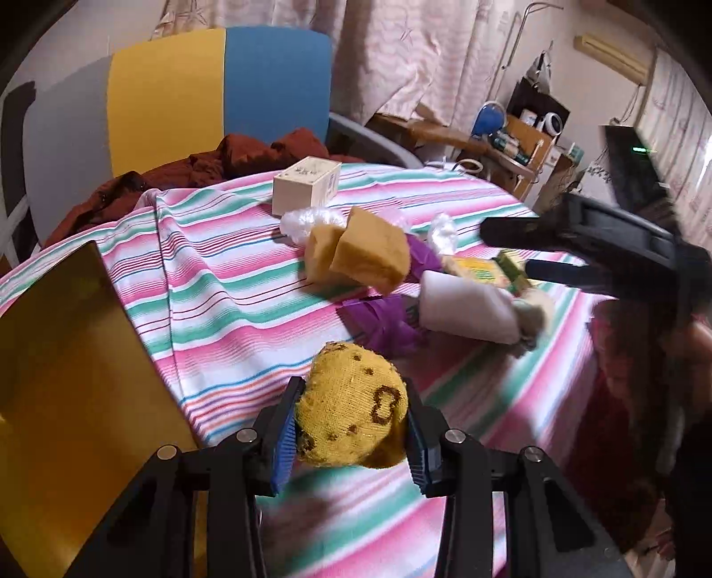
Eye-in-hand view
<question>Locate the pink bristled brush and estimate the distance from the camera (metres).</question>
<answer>pink bristled brush not visible</answer>
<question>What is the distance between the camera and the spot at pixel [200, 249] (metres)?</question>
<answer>0.259</answer>
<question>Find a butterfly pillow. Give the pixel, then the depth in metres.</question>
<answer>not in frame</answer>
